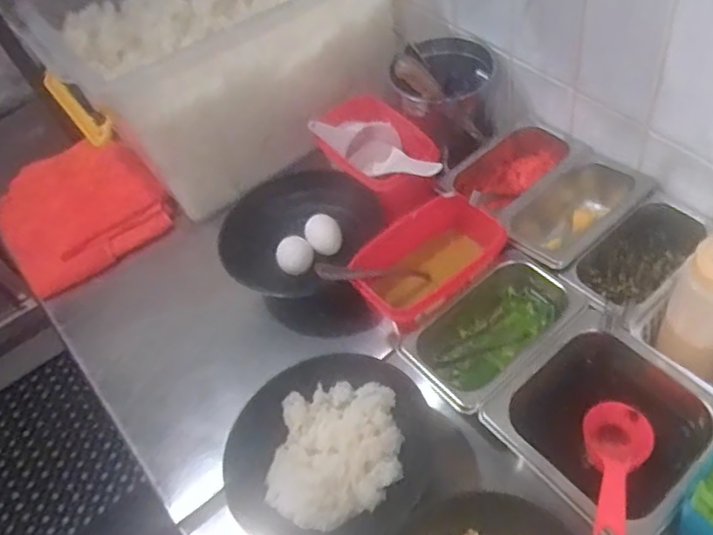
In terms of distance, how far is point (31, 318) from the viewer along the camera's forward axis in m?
1.722

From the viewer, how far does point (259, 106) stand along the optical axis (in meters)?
0.804

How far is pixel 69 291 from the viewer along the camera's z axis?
83.8cm

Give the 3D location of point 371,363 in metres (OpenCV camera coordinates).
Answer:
(0.017, 0.095, 0.626)

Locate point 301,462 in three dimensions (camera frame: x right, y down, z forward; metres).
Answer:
(-0.047, 0.176, 0.581)

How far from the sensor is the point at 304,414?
2.021 ft

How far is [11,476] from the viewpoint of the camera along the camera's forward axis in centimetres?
164.3

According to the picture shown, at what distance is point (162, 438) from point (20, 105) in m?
0.712

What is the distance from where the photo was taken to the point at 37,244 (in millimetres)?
900

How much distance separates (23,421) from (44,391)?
0.276ft

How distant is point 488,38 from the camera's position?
0.787m

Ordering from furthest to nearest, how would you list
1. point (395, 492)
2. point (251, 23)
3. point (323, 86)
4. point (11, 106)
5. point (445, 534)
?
1. point (11, 106)
2. point (323, 86)
3. point (251, 23)
4. point (395, 492)
5. point (445, 534)

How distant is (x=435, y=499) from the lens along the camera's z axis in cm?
51.0

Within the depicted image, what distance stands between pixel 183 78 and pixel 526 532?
58.3 centimetres

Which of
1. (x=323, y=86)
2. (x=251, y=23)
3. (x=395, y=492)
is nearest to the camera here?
(x=395, y=492)

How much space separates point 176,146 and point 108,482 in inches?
41.90

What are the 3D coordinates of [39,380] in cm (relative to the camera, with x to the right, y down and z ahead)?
(-81.8, 29.9, 179.8)

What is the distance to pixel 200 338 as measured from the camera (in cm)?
74.7

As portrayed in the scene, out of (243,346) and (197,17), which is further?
(197,17)

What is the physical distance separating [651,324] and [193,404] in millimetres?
479

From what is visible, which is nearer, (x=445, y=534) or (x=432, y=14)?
(x=445, y=534)

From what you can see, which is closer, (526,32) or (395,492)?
(395,492)

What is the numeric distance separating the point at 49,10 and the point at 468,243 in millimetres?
582
